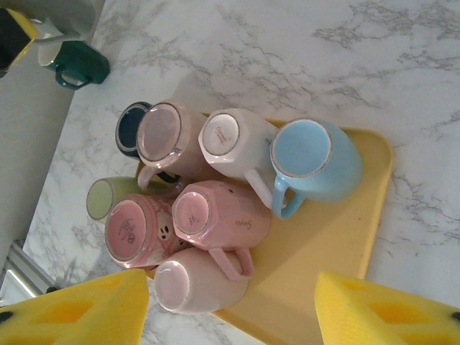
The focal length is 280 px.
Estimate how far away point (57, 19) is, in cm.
36.2
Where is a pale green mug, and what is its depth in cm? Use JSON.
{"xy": [108, 198], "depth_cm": 37.5}
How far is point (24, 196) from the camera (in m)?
0.680
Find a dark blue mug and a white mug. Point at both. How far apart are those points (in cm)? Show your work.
Dark blue mug: at (128, 125), depth: about 41.3 cm
White mug: at (230, 141), depth: about 28.6 cm
Offset in the image plane: about 15.4 cm
Depth offset = 41.3 - 28.6 = 12.7 cm
Total distance = sqrt(offset in the image plane^2 + depth offset^2) = sqrt(15.4^2 + 12.7^2) = 20.0 cm
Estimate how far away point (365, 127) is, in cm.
32.8
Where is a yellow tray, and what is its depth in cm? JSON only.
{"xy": [337, 238], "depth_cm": 31.9}
